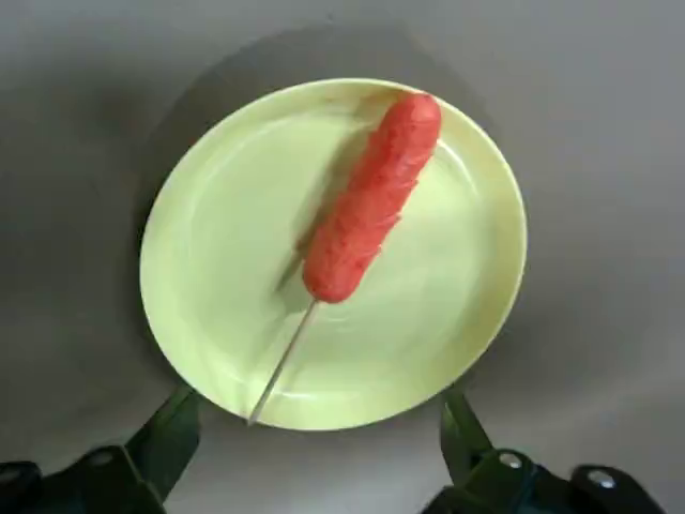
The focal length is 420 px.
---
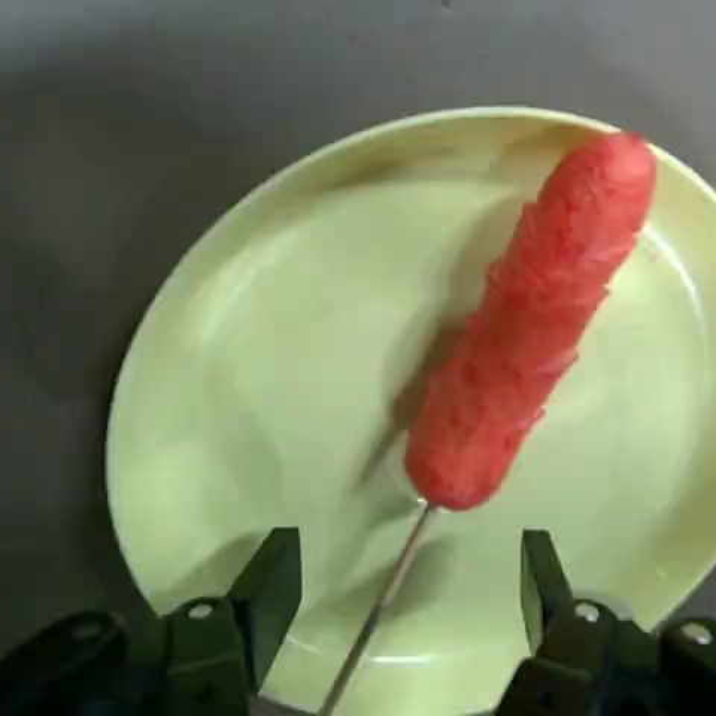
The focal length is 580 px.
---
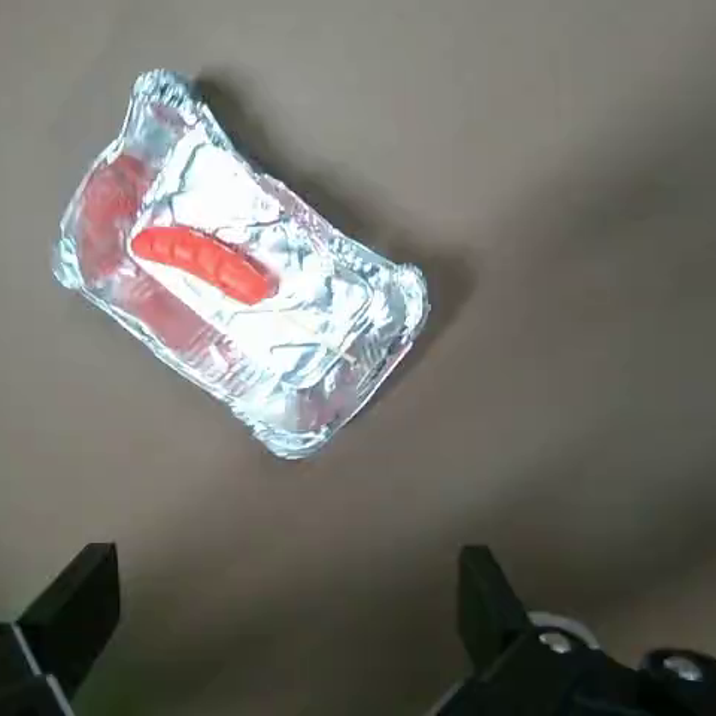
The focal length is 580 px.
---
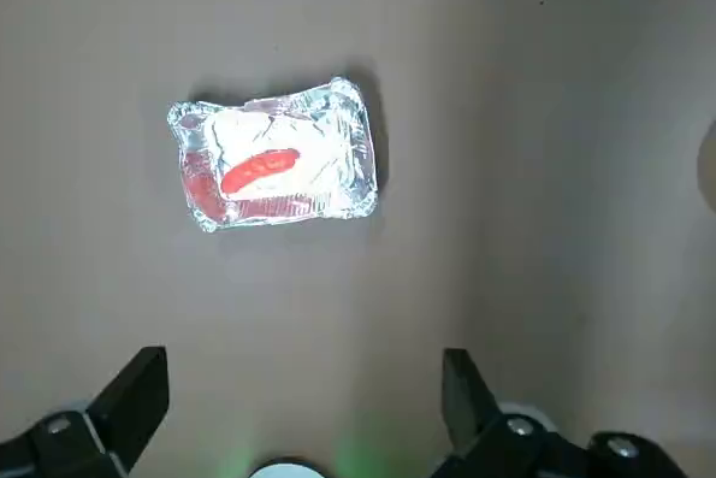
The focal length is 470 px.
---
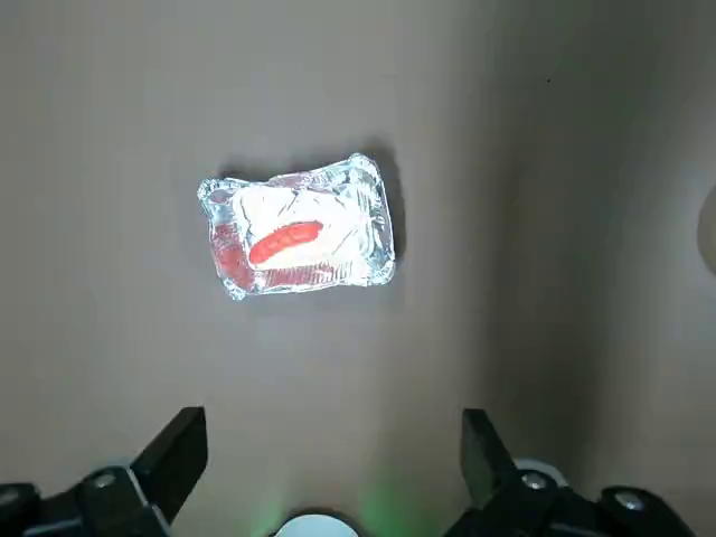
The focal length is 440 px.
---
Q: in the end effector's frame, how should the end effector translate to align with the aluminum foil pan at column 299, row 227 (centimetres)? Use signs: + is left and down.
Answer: (+7.6, -5.9)
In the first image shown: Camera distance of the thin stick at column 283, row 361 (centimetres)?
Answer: 21.8
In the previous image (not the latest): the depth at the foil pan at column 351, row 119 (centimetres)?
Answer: 53.4
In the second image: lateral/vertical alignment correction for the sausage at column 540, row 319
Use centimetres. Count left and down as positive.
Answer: (-2.9, -6.4)
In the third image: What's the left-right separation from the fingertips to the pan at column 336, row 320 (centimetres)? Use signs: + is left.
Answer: -1.3
